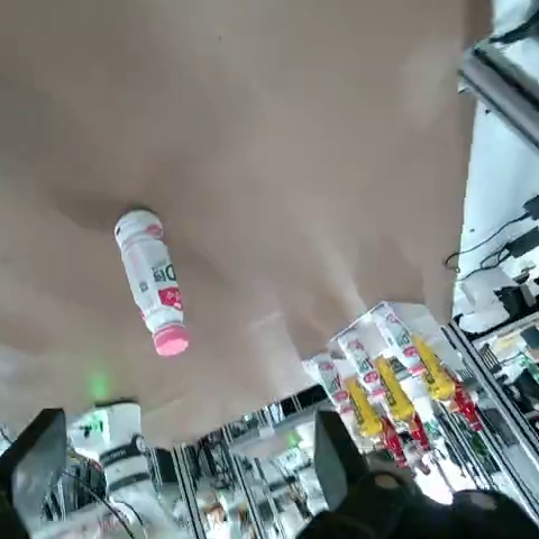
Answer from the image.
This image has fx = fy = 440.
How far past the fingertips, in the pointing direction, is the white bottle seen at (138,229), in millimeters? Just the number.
428
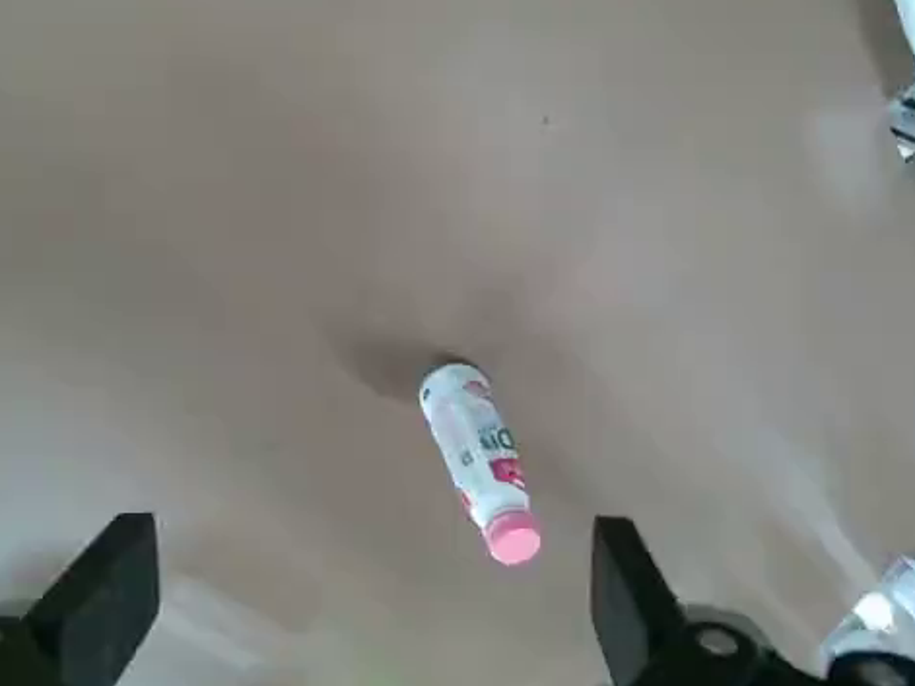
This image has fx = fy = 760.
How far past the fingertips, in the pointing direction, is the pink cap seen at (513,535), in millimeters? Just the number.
393
